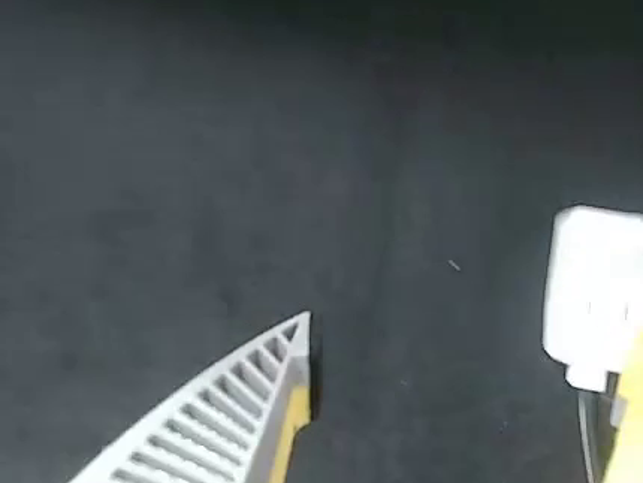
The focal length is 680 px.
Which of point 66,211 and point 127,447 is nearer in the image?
point 127,447

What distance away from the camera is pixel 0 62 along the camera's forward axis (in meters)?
0.250

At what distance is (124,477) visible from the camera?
89mm

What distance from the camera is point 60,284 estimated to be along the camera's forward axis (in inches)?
9.57

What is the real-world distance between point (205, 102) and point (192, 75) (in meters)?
0.011

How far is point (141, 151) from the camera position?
24.3 cm

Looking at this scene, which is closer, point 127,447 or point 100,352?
point 127,447

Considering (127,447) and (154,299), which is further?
(154,299)

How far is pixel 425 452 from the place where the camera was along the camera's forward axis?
0.744 feet

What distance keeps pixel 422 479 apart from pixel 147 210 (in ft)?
0.429

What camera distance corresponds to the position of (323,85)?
237 mm

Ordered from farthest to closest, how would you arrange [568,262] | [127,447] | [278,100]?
[278,100] → [568,262] → [127,447]

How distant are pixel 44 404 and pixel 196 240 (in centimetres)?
7.6

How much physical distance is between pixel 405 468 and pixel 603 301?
0.276 feet

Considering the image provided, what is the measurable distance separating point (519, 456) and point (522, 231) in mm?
74

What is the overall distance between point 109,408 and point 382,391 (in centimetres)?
9.3

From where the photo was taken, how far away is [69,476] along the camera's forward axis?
9.45 inches

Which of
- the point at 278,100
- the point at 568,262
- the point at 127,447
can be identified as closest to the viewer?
the point at 127,447

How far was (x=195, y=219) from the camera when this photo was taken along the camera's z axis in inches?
9.43

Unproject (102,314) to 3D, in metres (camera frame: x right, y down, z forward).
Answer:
(-0.076, 0.025, 0.241)

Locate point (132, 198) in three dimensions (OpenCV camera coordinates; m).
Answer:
(-0.066, -0.015, 0.242)

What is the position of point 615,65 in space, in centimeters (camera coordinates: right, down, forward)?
(10.0, -6.0, 22.7)

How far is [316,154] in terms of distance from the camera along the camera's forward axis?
0.775 feet
